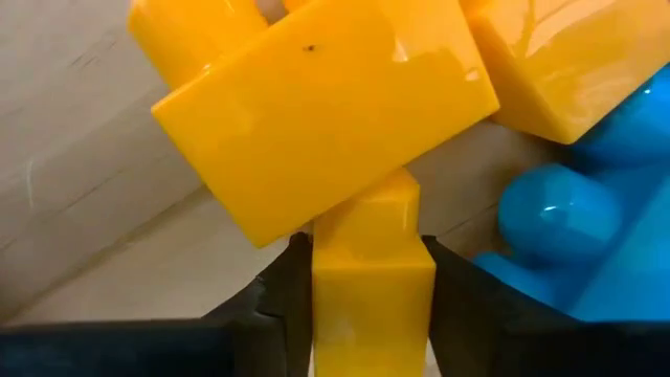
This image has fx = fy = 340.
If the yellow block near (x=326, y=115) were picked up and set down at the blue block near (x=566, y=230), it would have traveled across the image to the right.
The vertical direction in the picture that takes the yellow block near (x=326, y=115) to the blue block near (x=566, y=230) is down.
